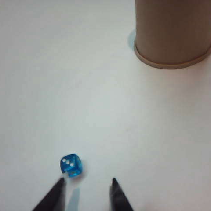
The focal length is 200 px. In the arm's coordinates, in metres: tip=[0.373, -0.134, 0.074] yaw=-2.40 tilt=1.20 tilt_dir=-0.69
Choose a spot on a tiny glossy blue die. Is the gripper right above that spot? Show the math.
Tiny glossy blue die: at (71, 165)
Going straight down, the gripper lands at: (110, 204)
Gap right in the picture ≈ -0.021 m
Gap up in the picture ≈ 0.021 m
Picture right, in the arm's axes = (cos(yaw), sin(yaw)) = (cos(-2.40), sin(-2.40)) = (-0.737, -0.675)
Picture up, in the arm's axes = (-sin(yaw), cos(yaw)) = (0.675, -0.737)
Move = gap right × picture right + gap up × picture up = -0.021 × (-0.737, -0.675) + 0.021 × (0.675, -0.737) = (0.030, -0.001) m
Goal = tip + move = (0.373, -0.134) + (0.030, -0.001) = (0.403, -0.135) m
Length of the move = √(0.030² + (-0.001)²) = 0.030 m
Lined up (within 0.02 m)? 0.030 ≥ 0.02, so no
